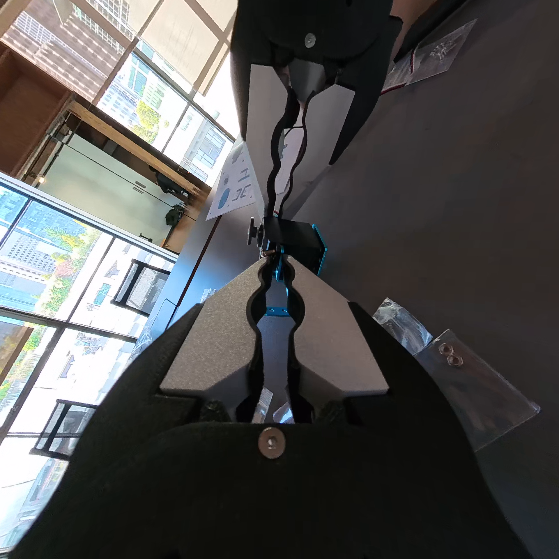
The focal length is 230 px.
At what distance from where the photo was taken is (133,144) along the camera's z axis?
2.878 m

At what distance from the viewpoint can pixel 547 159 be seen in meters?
0.112

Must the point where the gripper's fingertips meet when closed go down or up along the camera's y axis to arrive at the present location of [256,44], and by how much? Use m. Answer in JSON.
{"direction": "up", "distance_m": 0.120}

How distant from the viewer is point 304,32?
126 millimetres

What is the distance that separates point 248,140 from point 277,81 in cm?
3.6

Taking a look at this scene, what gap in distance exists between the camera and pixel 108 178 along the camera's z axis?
3319 mm

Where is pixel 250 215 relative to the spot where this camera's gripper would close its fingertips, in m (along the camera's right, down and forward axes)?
(-0.042, -0.080, 0.196)

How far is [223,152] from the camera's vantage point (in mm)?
3757

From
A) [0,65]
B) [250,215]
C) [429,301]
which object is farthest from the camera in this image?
[0,65]

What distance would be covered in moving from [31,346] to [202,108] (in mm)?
3673

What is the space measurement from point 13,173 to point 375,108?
3.020 meters

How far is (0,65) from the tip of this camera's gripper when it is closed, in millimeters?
3347

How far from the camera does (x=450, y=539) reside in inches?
1.51

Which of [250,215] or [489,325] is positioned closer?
[489,325]

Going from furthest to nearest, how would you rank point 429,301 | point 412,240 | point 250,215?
point 250,215, point 412,240, point 429,301

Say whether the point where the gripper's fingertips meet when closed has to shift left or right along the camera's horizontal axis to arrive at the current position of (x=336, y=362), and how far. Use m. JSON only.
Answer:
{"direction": "right", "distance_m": 0.018}

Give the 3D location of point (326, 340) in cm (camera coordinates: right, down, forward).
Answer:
(1.6, 2.0, 7.9)

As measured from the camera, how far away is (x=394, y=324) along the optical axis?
133mm

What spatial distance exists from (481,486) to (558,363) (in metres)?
0.073

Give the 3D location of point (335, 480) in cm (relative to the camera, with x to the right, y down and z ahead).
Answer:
(1.1, 3.8, 4.5)

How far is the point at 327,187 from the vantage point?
0.236 m

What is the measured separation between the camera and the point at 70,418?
1.935 m

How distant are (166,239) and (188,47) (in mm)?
2723

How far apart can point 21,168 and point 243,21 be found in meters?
2.980

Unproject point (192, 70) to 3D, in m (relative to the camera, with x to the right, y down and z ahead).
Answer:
(-1.213, -2.902, 3.262)

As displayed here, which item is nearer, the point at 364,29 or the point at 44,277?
the point at 364,29

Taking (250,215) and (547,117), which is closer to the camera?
(547,117)
